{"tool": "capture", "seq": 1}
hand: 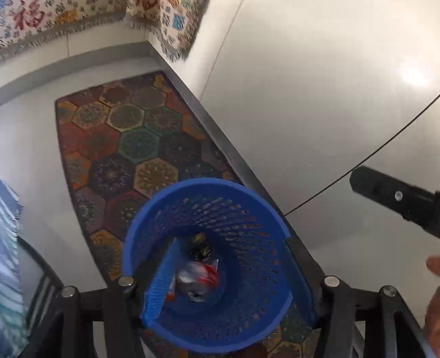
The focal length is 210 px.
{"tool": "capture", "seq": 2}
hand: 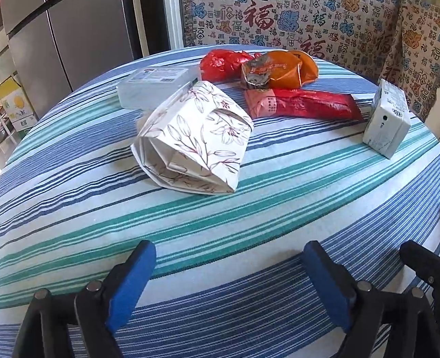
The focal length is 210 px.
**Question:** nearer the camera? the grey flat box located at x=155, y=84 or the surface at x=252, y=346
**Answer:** surface at x=252, y=346

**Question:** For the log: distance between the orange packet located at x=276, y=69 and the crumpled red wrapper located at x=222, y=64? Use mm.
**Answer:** 71

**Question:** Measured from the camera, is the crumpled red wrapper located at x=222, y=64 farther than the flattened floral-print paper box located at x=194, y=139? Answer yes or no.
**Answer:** yes

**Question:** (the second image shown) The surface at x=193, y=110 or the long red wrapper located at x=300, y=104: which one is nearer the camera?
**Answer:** surface at x=193, y=110

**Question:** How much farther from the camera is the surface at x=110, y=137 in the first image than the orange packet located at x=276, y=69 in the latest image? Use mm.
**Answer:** 374

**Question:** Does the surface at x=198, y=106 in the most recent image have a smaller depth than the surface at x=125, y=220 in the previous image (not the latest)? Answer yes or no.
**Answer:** yes

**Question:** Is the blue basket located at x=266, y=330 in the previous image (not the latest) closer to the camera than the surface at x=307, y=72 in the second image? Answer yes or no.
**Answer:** no

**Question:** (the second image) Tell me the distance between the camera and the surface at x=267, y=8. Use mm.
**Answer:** 584

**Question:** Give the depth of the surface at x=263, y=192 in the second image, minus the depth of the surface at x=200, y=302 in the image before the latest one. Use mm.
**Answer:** -250

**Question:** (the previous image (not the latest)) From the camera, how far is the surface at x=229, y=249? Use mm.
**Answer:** 459

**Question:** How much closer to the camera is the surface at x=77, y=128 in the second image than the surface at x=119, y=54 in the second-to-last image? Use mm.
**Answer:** 496

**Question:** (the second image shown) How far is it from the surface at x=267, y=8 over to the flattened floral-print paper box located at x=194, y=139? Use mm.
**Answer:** 801

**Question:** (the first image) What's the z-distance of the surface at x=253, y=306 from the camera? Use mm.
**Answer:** 321

